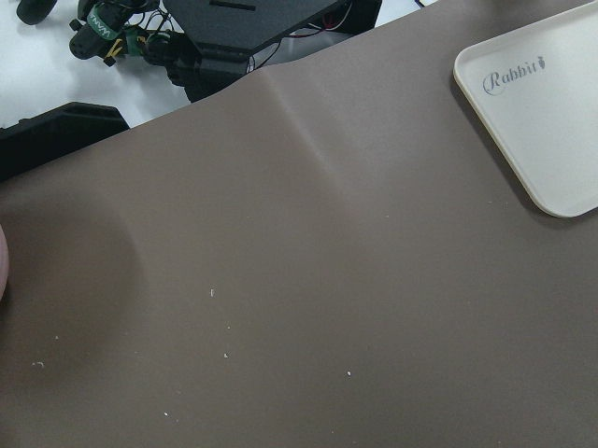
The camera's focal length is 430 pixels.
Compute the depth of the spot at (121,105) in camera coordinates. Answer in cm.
Somewhere near 59.8 centimeters.

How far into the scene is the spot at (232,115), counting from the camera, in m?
Roughly 0.477 meters.

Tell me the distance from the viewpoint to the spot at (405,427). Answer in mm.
Approximately 383 millimeters.

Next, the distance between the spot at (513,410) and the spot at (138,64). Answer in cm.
I'd say 62.2 centimeters.

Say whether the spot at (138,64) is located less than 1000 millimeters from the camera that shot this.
Yes.

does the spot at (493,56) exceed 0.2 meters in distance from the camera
Yes.

